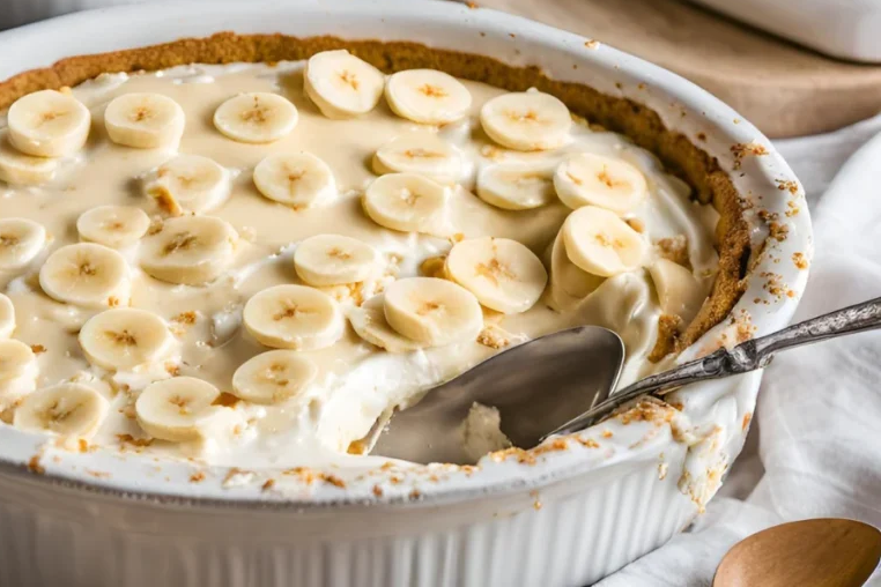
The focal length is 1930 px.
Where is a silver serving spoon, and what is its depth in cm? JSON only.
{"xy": [506, 388], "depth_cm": 52.4}
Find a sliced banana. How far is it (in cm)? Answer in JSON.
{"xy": [293, 318], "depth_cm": 53.7}
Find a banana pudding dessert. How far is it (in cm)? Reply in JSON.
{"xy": [257, 254], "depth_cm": 56.5}
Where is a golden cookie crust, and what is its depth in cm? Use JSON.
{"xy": [306, 47], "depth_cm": 64.7}
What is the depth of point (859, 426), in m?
0.549
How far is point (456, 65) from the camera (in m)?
0.642
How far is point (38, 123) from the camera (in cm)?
60.4
